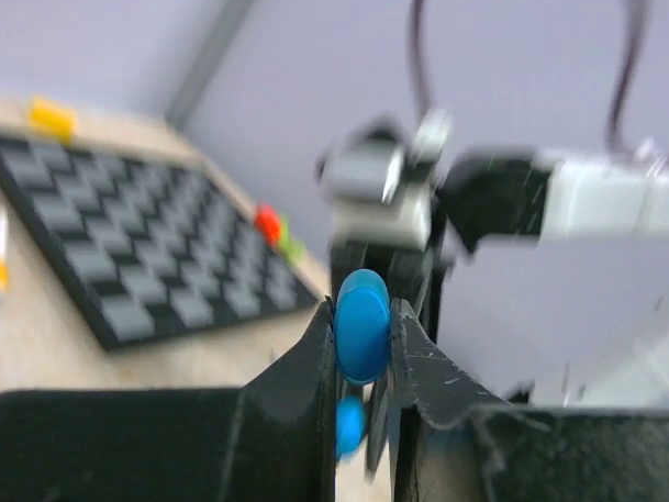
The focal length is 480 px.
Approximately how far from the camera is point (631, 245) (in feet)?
2.185

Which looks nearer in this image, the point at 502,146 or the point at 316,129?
the point at 502,146

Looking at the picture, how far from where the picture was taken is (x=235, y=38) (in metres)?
0.870

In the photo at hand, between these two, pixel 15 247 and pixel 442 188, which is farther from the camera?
pixel 15 247

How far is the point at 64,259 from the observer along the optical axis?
437mm

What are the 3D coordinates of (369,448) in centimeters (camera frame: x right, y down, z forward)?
(2.0, 10.9, 26.0)

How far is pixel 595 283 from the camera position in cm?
69.3

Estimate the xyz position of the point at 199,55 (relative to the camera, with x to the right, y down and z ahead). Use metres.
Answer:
(-0.245, -0.357, 0.879)

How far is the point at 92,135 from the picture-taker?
0.694m

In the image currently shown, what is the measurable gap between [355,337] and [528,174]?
258mm

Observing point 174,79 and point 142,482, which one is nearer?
point 142,482

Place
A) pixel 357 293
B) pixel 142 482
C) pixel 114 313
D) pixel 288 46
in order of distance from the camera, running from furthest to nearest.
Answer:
pixel 288 46, pixel 114 313, pixel 357 293, pixel 142 482

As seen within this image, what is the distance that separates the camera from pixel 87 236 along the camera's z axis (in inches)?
18.85

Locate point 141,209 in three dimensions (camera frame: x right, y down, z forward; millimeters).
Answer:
(-226, -49, 574)

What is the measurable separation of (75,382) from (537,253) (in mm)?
628

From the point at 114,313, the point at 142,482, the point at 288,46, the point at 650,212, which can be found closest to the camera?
the point at 142,482

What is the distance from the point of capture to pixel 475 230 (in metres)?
0.339

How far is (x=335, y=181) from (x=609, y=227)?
219mm

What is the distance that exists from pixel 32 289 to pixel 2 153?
0.182 meters

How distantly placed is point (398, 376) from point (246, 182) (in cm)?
84.5

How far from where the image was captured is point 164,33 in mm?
790

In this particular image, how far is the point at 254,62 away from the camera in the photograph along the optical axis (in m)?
0.861

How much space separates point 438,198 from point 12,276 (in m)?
0.361
